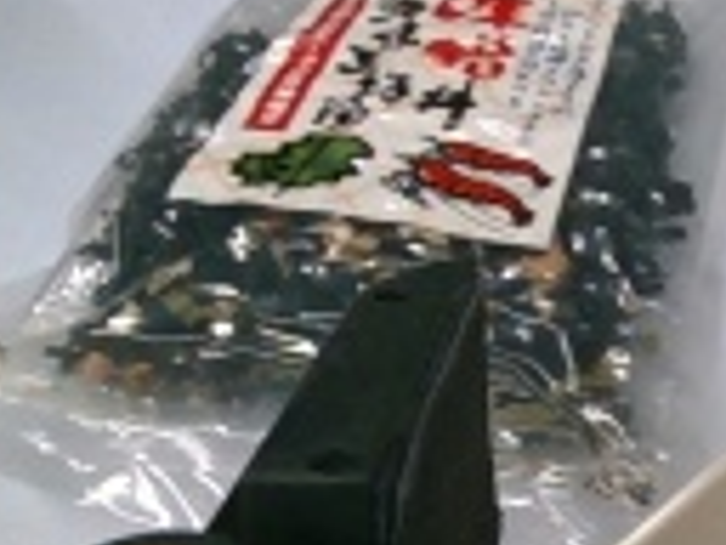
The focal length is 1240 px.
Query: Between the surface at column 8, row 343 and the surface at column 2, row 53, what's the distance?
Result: About 5.9 in
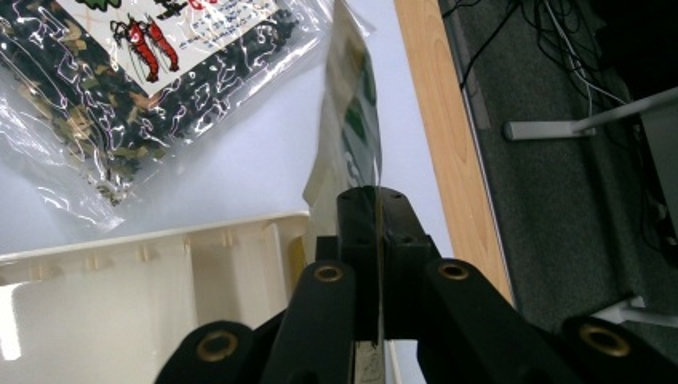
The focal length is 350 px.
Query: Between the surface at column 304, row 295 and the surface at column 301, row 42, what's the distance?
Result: About 10.0 in
